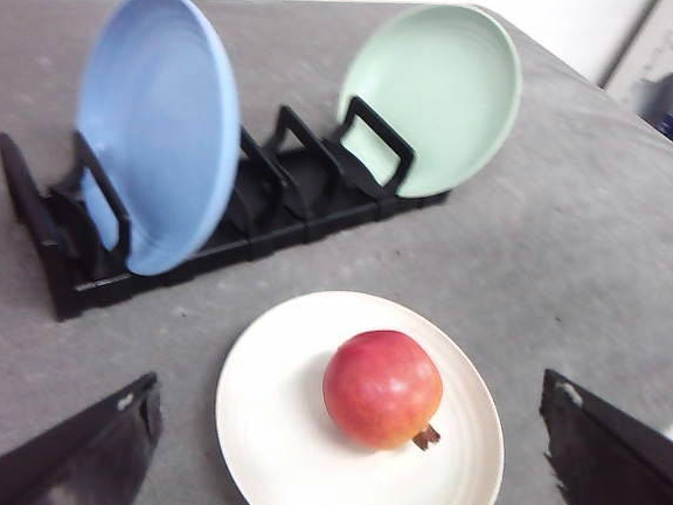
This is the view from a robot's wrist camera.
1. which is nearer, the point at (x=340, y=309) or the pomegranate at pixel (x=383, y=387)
the pomegranate at pixel (x=383, y=387)
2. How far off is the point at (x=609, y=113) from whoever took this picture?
885 mm
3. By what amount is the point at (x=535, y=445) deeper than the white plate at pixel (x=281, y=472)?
67 mm
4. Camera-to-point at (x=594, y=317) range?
531 mm
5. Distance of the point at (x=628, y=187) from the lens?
729 mm
